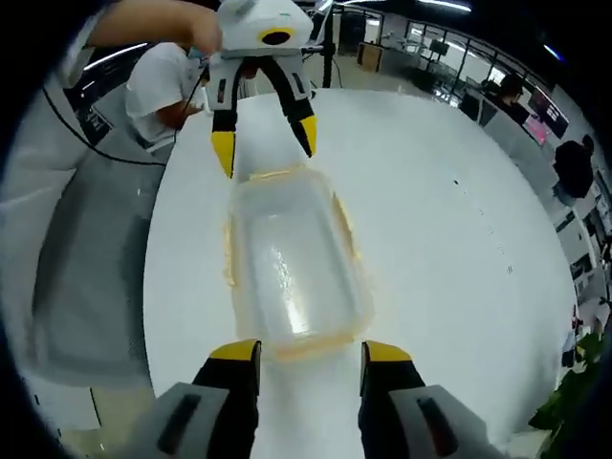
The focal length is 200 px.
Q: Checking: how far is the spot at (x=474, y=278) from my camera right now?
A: Measured from the camera, the spot at (x=474, y=278) is 22.8 cm away.
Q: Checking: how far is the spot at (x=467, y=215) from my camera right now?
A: Measured from the camera, the spot at (x=467, y=215) is 28.3 cm away.
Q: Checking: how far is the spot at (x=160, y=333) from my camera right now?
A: Measured from the camera, the spot at (x=160, y=333) is 19.2 cm away.
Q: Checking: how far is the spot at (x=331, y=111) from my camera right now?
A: Measured from the camera, the spot at (x=331, y=111) is 43.4 cm away.
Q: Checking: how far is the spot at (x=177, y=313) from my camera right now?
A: Measured from the camera, the spot at (x=177, y=313) is 20.7 cm away.
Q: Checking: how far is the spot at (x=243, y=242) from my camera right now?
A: Measured from the camera, the spot at (x=243, y=242) is 25.6 cm away.
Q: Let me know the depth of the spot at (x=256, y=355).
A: From where the picture was taken, the spot at (x=256, y=355) is about 9.0 cm away.
